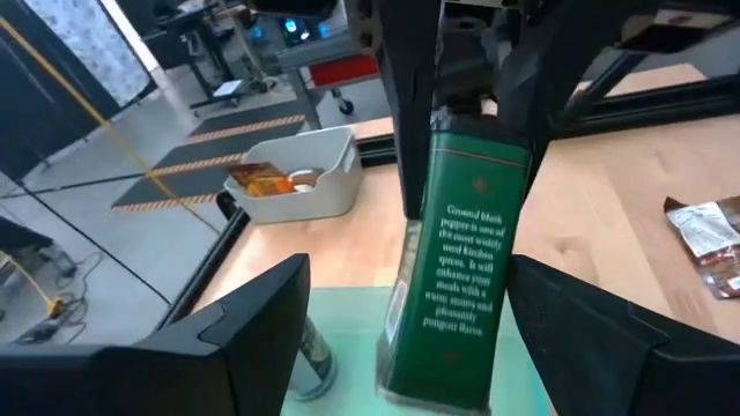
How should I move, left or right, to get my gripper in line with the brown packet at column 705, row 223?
Right.

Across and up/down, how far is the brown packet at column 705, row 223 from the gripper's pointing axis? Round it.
0.31 m to the right, 0.08 m down.

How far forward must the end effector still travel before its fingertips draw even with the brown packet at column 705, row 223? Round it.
0.24 m.

